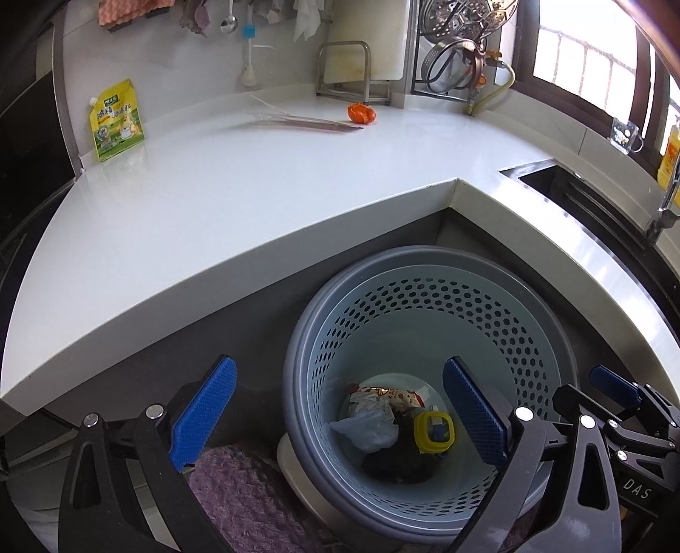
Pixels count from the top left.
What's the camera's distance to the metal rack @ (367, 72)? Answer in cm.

43.1

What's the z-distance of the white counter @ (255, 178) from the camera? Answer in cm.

21.1

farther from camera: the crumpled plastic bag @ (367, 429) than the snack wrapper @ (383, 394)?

no

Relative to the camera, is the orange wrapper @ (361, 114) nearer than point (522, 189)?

no

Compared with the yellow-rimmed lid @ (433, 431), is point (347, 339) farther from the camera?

no

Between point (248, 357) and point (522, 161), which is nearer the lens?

point (248, 357)

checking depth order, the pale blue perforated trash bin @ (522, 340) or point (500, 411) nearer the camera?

point (500, 411)

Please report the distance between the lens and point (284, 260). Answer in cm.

17.0

